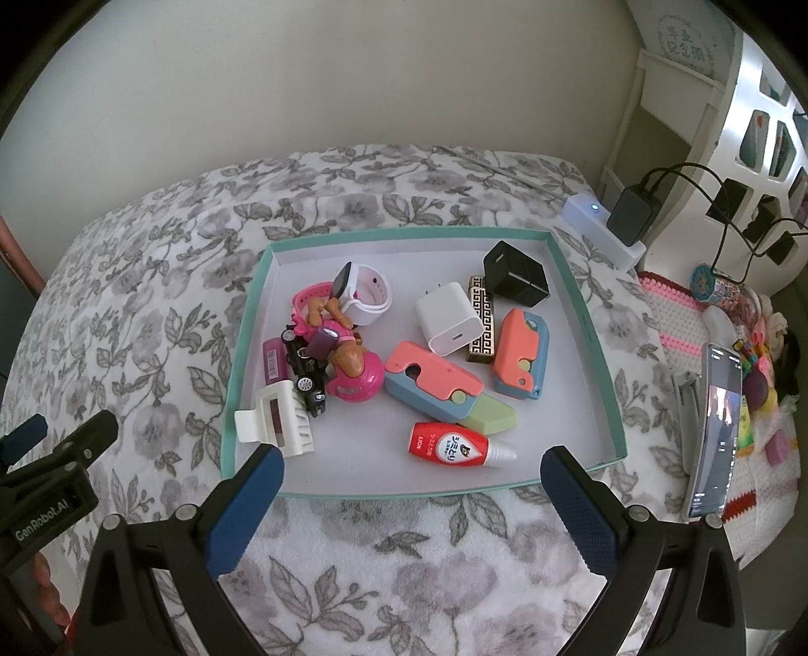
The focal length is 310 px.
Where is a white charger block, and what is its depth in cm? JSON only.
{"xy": [450, 324], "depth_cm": 22.0}
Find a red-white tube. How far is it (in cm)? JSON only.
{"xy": [453, 445], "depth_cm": 19.5}
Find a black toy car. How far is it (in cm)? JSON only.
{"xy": [309, 372], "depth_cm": 21.0}
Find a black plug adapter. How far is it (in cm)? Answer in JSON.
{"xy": [635, 210], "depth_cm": 24.4}
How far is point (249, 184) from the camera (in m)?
0.394
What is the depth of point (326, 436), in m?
0.220
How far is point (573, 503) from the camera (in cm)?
7.7
